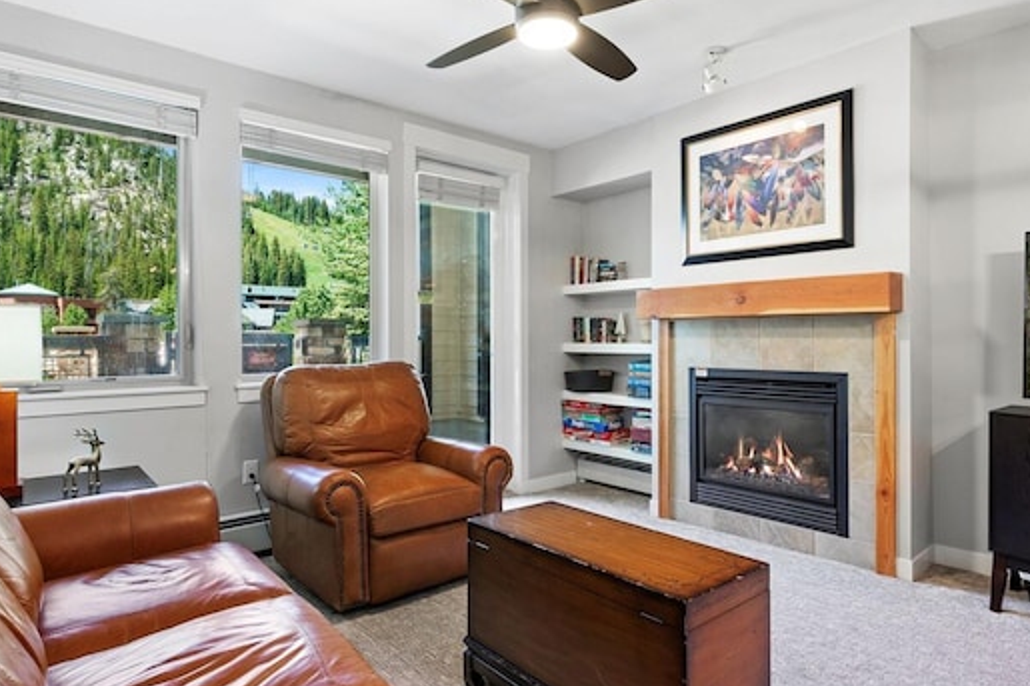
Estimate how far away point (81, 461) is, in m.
2.383
